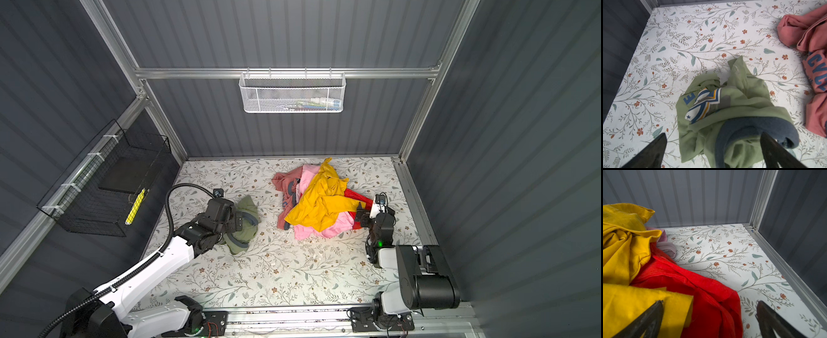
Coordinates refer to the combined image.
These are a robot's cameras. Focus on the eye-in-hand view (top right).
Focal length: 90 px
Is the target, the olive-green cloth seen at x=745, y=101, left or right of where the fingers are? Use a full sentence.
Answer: The side of the gripper that the olive-green cloth seen at x=745, y=101 is on is the right.
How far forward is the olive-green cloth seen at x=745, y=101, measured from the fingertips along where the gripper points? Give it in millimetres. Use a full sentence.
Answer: For the fingertips to be even with the olive-green cloth seen at x=745, y=101, the arm must advance 37 mm.
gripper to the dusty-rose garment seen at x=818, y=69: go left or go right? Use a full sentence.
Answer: Measured against the claw, the dusty-rose garment seen at x=818, y=69 lies right.
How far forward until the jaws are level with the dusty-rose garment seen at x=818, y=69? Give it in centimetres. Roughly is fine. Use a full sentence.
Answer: Measured along the approach axis, the fingertips are short of the dusty-rose garment seen at x=818, y=69 by 13 cm.
